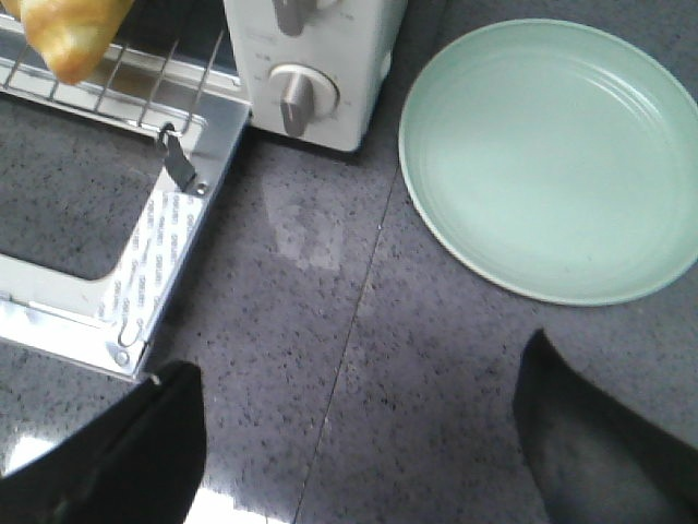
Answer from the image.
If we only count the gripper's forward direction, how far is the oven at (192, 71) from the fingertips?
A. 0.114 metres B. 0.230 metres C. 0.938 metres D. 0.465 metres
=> B. 0.230 metres
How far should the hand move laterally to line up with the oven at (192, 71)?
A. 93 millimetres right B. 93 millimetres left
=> B. 93 millimetres left
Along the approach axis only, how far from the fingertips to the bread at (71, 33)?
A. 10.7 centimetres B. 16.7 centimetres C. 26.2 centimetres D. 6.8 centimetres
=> B. 16.7 centimetres
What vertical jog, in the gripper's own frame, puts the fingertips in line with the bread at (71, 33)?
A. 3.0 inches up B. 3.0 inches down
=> A. 3.0 inches up
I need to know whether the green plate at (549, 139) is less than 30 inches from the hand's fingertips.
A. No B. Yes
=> B. Yes
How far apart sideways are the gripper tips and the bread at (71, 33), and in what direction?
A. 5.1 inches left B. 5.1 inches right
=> A. 5.1 inches left
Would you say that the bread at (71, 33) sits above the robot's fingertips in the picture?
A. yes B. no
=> A. yes
